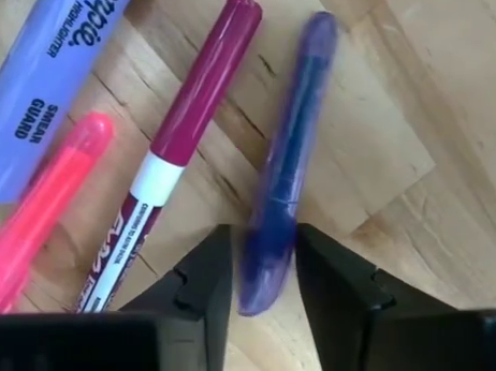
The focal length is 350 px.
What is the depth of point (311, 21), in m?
0.092
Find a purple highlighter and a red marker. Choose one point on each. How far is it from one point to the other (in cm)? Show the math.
Purple highlighter: at (75, 13), depth ≈ 7.8 cm
Red marker: at (202, 91), depth ≈ 9.0 cm
Difference in the image plane ≈ 3.1 cm
Depth difference = 9.0 − 7.8 = 1.2 cm
Distance = √(difference in the image plane² + depth difference²) = √(3.1² + 1.2²) = 3.3 cm
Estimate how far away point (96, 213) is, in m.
0.103
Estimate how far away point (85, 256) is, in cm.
10.6
